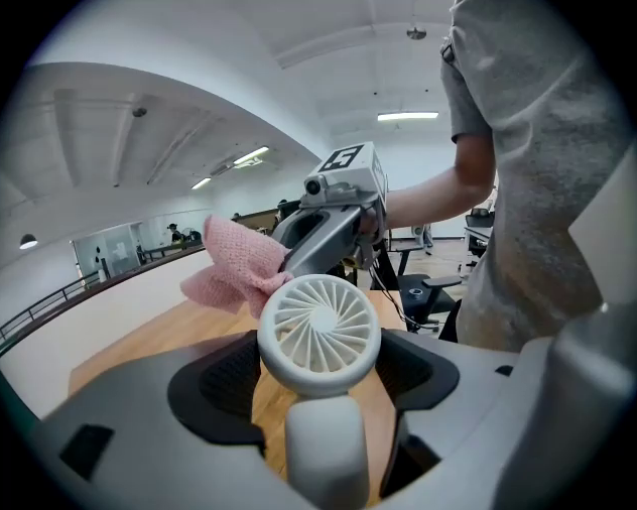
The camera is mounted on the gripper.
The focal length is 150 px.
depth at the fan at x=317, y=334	8.9 cm.
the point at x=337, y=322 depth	9.6 cm.
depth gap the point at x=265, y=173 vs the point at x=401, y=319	410.8 cm.
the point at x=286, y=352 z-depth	8.1 cm.
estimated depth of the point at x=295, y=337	8.8 cm.
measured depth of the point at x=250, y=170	461.5 cm.
